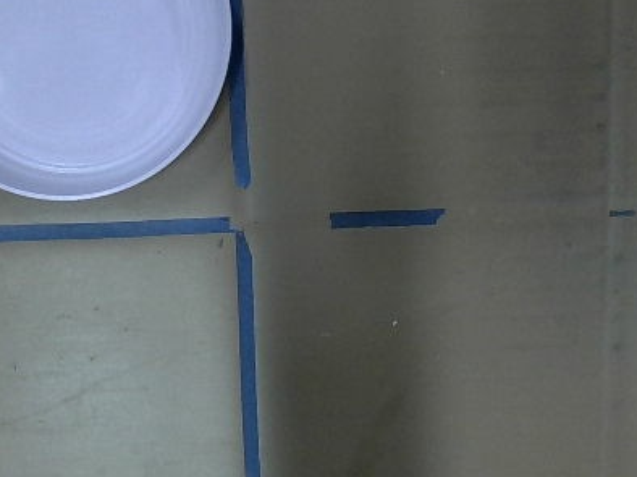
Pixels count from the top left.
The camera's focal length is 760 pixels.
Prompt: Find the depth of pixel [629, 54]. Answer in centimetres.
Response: approx. 48.4 cm

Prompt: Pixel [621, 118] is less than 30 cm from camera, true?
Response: no

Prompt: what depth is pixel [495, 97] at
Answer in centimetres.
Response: approx. 48.3 cm

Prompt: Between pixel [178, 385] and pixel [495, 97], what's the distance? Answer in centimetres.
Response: approx. 27.5 cm

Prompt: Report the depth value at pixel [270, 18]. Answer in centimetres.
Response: approx. 46.4 cm

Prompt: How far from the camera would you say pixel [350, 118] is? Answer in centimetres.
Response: approx. 47.8 cm

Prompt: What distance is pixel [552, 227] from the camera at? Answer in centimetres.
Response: approx. 49.9 cm

